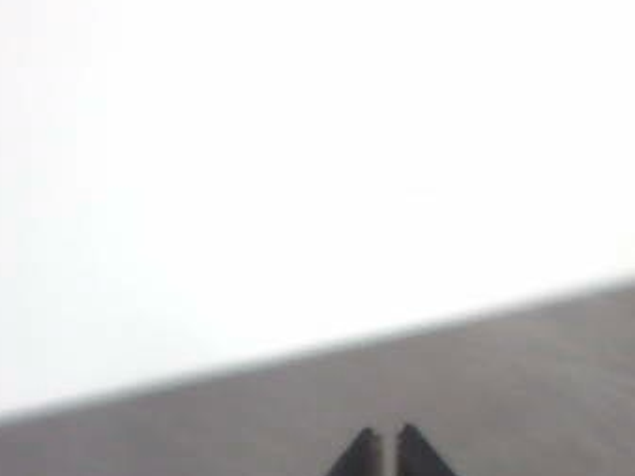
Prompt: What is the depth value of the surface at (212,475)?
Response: Approximately 64.9 cm

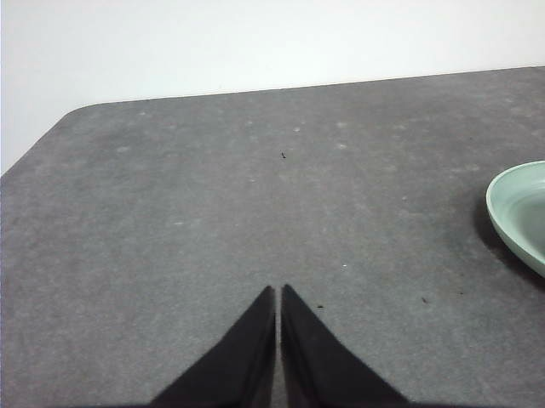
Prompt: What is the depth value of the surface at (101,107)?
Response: Approximately 66.2 cm

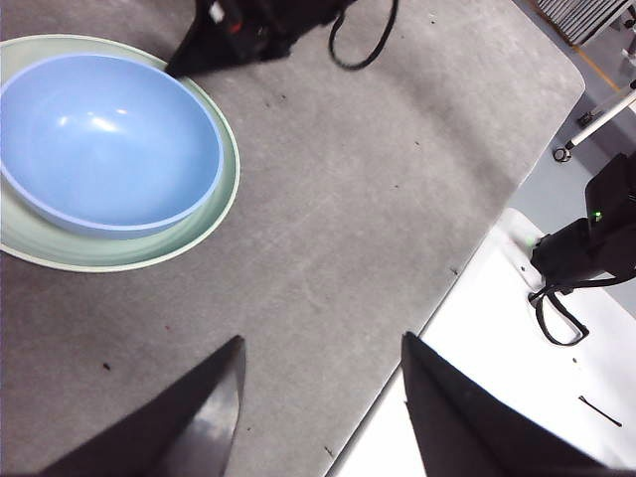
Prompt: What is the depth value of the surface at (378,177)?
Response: Approximately 46.9 cm

